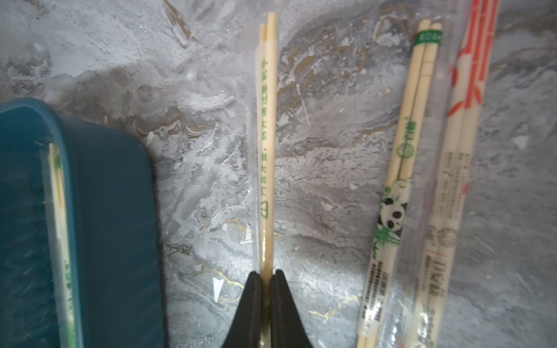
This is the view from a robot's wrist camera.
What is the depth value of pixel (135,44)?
18.1 centimetres
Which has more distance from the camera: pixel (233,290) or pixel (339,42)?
pixel (233,290)
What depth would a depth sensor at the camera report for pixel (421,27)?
10.4 centimetres
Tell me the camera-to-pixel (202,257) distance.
15.9 centimetres
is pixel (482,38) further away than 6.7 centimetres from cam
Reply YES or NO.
YES
